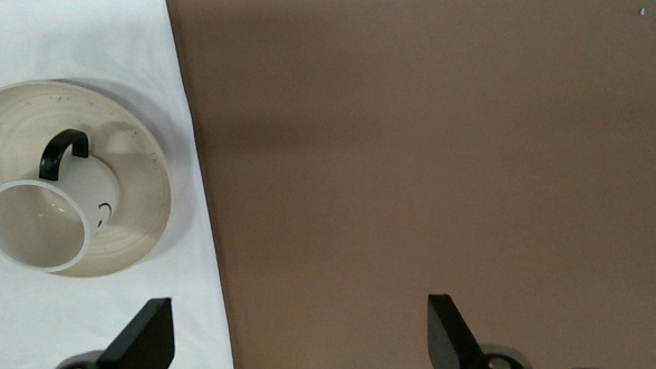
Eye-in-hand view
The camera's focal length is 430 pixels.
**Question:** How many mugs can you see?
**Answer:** There is one mug.

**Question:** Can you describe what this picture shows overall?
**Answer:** A white mug with a black handle lies on its side on a pale round dish, which sits on a white surface at the left. The rest of the view is mostly a plain brown surface. Two black gripper fingers poke in from the bottom edge.

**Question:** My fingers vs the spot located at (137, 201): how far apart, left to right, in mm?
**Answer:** 201 mm left, approximately.

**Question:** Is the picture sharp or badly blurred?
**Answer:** Fairly sharp

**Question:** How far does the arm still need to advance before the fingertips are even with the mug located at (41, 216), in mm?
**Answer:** Something like 296 mm.

